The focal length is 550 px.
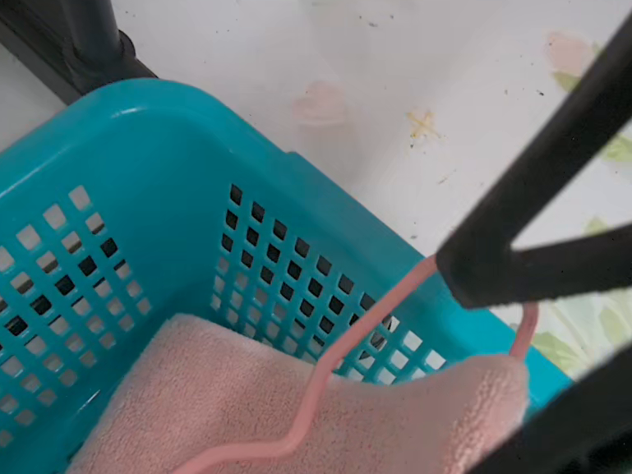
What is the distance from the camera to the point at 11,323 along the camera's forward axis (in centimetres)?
21.0

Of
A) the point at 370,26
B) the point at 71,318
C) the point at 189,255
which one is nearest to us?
the point at 71,318

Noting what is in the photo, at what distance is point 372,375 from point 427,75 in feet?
0.75

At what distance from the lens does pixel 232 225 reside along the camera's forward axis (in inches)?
9.22

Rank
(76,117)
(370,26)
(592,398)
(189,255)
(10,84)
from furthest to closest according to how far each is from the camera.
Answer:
(370,26), (10,84), (189,255), (76,117), (592,398)

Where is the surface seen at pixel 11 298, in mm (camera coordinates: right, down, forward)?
(-103, 21, 202)

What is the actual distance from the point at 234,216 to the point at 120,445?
0.312ft

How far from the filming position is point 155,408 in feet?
0.73

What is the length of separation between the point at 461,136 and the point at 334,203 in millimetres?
185

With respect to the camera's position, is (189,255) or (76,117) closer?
(76,117)

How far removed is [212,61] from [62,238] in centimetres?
19.0

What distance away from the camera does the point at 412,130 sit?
36.0 cm

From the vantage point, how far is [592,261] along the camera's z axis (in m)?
0.11

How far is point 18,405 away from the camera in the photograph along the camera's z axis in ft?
0.74

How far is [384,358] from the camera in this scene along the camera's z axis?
0.21 m

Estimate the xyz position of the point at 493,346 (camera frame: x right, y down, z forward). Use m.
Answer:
(0.062, 0.036, 0.183)

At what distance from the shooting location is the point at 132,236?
234mm

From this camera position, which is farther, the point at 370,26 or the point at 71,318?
the point at 370,26

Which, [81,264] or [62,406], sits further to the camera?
[62,406]

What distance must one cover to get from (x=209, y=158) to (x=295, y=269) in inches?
1.99

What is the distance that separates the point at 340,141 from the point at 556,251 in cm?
24.3

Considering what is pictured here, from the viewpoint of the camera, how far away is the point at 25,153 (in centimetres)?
19.3

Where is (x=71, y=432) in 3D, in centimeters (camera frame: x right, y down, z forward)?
(-10.5, 8.1, 24.6)
